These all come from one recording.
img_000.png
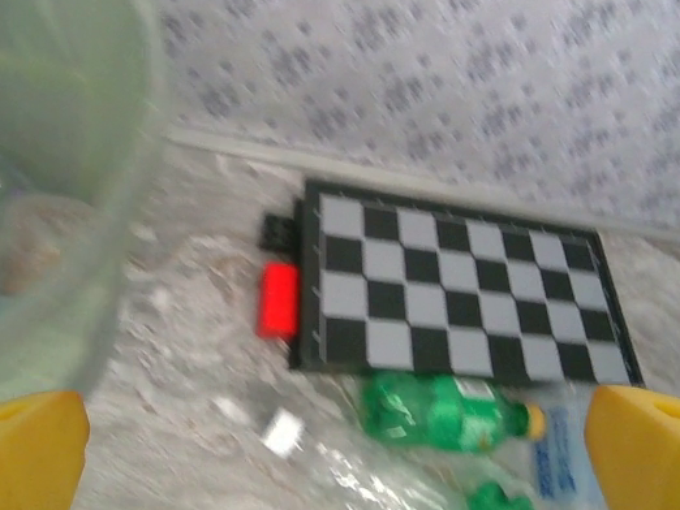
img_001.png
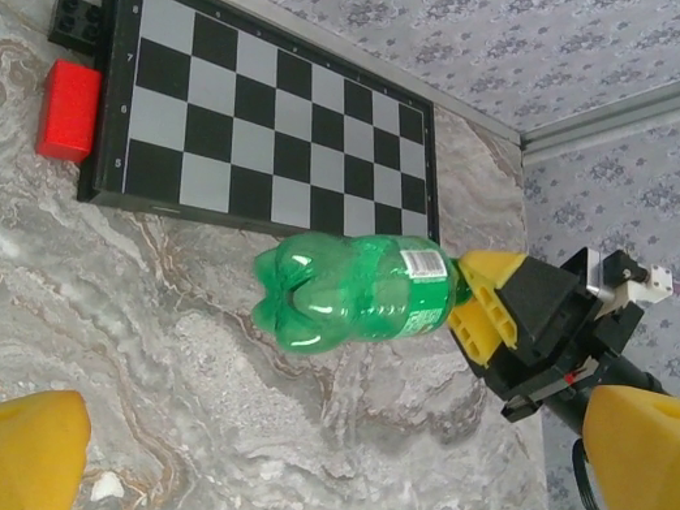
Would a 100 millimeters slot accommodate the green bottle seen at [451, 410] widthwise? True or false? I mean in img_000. true
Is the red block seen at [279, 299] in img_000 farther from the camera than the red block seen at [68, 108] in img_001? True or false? true
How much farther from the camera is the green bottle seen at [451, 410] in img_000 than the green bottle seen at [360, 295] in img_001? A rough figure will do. 155 millimeters
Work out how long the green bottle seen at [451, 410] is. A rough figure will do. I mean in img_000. approximately 150 millimeters
